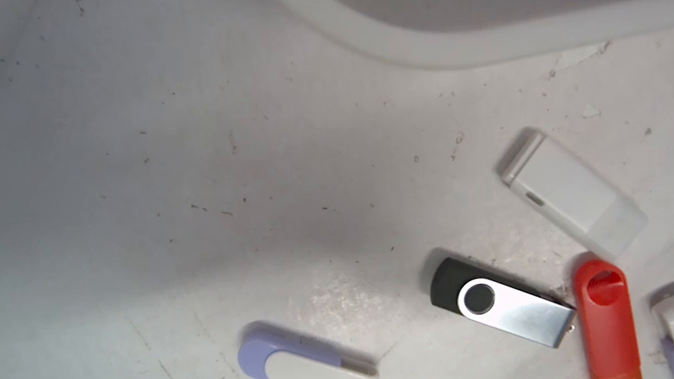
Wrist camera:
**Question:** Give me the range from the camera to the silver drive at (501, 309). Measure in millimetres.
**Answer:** Close to 140 millimetres.

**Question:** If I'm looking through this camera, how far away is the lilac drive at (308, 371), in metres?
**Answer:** Close to 0.154 metres.

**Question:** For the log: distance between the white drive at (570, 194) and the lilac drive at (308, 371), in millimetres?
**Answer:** approx 121 millimetres

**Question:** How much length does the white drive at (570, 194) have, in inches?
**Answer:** Around 2.2 inches long.

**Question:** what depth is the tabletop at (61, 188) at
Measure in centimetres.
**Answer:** The camera is 14.6 centimetres from the tabletop at (61, 188).

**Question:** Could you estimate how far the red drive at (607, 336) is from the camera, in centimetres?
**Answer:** Around 14.3 centimetres.

